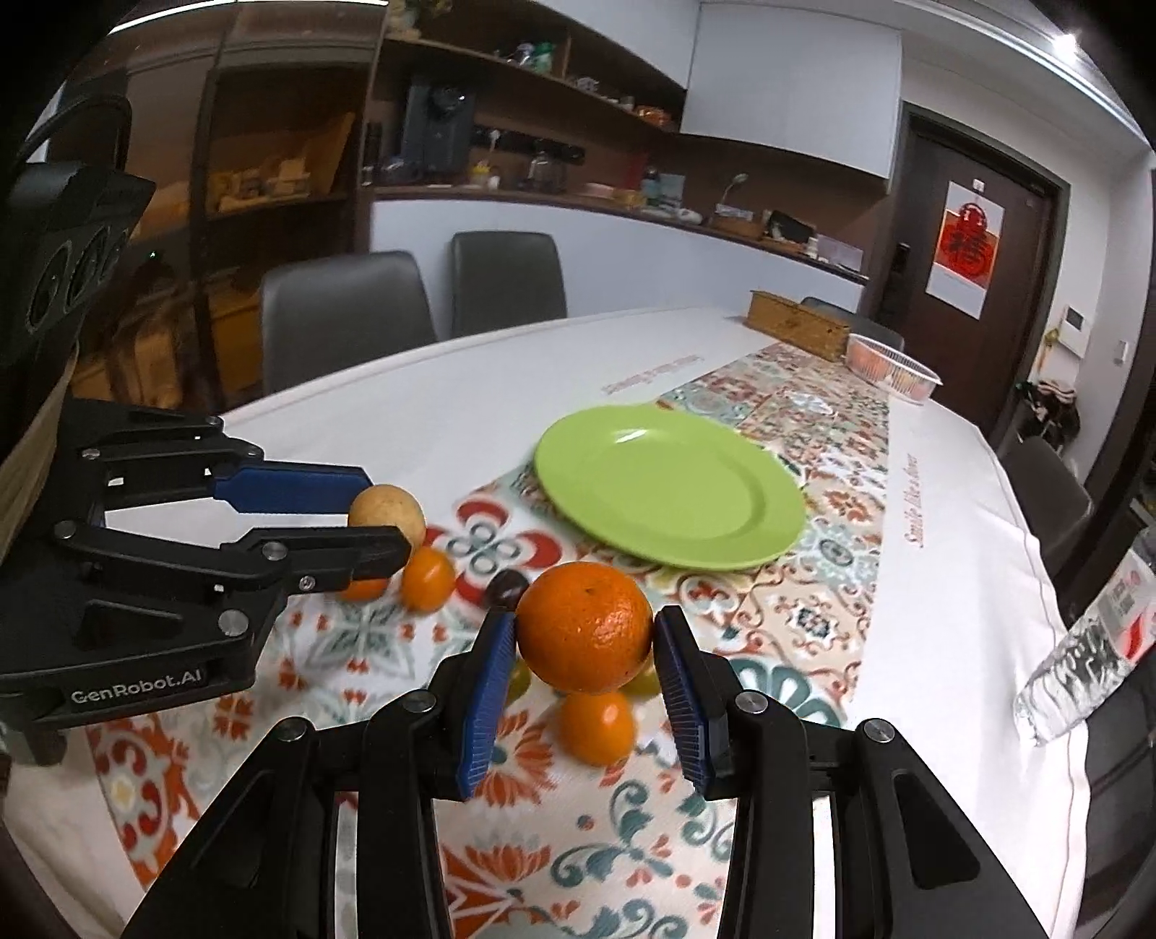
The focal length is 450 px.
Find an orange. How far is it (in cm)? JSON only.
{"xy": [584, 617], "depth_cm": 11.1}
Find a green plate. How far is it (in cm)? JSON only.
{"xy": [672, 487], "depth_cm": 35.2}
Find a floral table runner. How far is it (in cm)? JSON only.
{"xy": [560, 846], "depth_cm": 13.9}
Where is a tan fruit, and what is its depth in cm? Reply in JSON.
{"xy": [379, 503], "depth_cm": 14.1}
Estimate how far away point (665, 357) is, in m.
0.654
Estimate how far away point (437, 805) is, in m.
0.145
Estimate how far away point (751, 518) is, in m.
0.329
